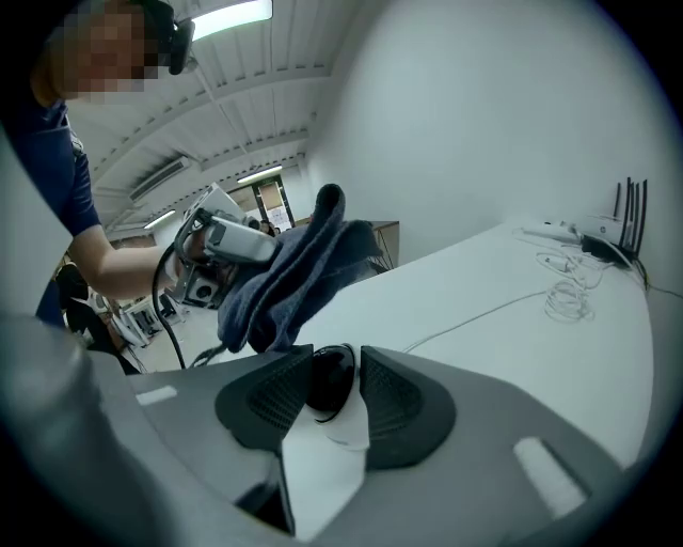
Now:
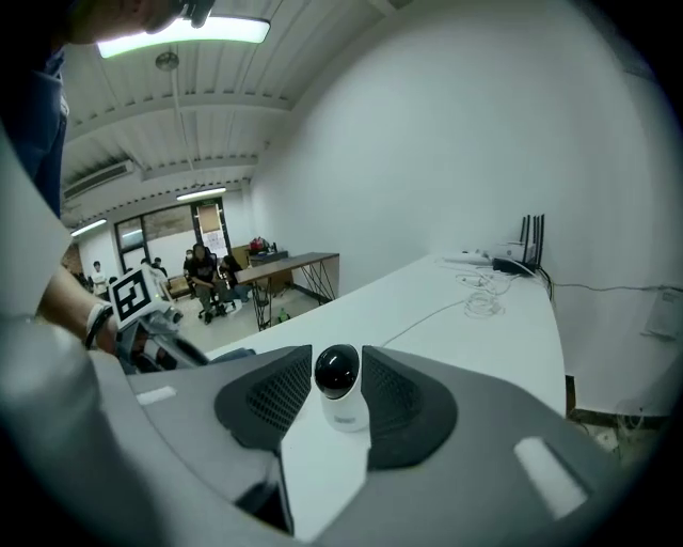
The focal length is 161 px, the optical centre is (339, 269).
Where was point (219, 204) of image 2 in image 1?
[278, 182]
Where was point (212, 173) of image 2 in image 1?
[267, 153]
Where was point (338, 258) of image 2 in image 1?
[398, 226]
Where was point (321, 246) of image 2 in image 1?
[380, 215]
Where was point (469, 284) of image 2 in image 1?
[553, 268]
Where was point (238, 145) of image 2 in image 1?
[285, 122]
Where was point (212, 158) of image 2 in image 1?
[263, 139]
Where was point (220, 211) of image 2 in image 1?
[280, 188]
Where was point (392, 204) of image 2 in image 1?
[457, 161]
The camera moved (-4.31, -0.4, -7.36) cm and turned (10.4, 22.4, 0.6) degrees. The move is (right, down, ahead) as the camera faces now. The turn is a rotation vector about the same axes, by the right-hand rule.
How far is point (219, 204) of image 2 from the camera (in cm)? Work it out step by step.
Match in image 1: (278, 182)
Lens distortion: too large to triangulate
Estimated depth ≈ 360.9 cm
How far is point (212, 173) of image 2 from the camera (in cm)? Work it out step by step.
Match in image 1: (267, 153)
Lens distortion: too large to triangulate
Estimated depth ≈ 274.4 cm
